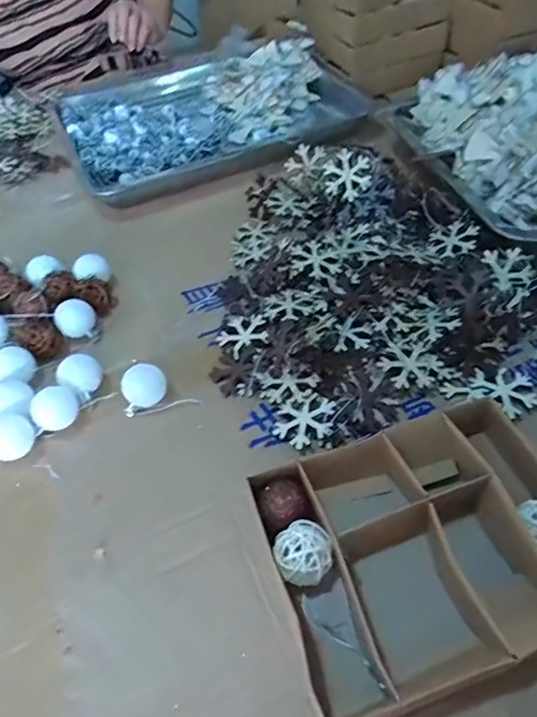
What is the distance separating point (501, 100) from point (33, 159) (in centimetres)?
65.7

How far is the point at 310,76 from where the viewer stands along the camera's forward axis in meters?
0.820

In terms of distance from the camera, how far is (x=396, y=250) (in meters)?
0.521

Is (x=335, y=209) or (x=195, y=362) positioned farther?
(x=335, y=209)

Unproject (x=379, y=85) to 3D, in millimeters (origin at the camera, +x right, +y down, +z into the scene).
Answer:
(182, -447, 837)

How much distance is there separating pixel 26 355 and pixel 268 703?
0.366 m

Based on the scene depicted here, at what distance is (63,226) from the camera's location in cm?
67.3

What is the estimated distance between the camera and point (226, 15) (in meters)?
2.115

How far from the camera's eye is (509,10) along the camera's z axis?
0.635 metres

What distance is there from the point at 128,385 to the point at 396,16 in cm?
68.2

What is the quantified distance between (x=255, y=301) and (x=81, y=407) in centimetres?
20.2

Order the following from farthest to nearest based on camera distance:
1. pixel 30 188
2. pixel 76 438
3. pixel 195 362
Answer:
pixel 30 188 > pixel 195 362 > pixel 76 438

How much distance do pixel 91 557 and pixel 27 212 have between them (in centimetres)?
51.8

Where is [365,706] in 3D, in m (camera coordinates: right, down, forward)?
(0.057, 0.207, 0.304)

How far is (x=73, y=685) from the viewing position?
32.9cm

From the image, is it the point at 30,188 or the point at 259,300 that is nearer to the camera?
the point at 259,300

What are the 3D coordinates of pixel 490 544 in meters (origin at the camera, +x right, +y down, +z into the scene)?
(0.160, 0.134, 0.367)

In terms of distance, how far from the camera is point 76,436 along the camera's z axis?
454mm

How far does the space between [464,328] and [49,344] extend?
402 mm

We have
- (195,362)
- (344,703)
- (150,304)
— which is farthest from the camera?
(150,304)

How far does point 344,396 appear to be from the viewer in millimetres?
436

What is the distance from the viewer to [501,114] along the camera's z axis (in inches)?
21.58

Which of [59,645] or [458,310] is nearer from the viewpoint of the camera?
[59,645]
